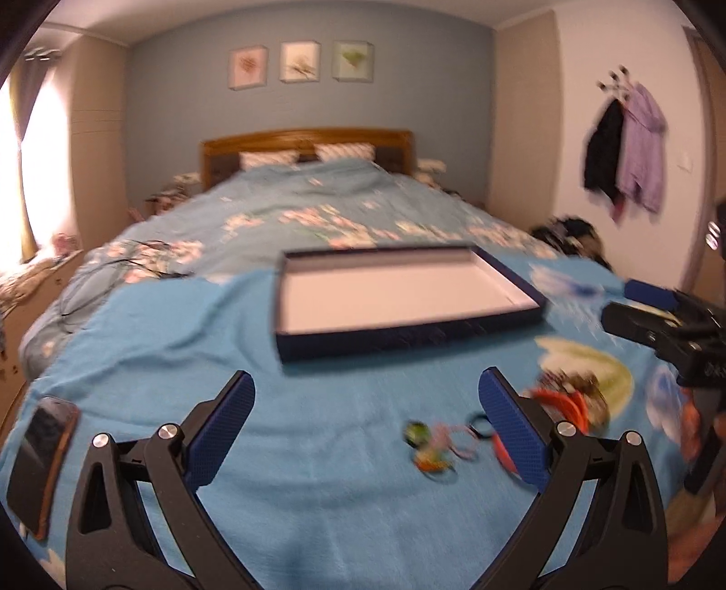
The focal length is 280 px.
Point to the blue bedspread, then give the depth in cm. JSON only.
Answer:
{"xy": [318, 499], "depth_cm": 12.3}

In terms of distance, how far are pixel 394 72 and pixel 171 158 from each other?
2105 mm

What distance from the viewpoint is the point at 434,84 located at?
1.92 meters

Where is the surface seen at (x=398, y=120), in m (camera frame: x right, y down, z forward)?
(0.274, -1.487, 2.071)

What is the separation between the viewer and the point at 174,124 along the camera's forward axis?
170.1 cm

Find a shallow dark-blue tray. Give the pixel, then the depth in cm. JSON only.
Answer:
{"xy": [409, 338], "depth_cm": 23.8}

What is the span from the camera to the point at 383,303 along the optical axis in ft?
1.02

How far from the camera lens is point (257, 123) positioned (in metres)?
1.89

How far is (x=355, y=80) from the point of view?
1841mm

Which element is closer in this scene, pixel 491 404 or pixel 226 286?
pixel 491 404

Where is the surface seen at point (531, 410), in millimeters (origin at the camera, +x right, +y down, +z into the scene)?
(53, 38, 72)

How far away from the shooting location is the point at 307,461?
0.479 feet

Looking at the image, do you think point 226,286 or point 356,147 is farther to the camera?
point 356,147

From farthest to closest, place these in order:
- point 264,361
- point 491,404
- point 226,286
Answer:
point 226,286, point 264,361, point 491,404

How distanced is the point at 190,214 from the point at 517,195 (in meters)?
2.40

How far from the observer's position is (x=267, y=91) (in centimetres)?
176.6

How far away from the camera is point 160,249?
0.75m

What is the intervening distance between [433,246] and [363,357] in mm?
239

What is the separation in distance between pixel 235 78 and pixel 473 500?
8.894 feet
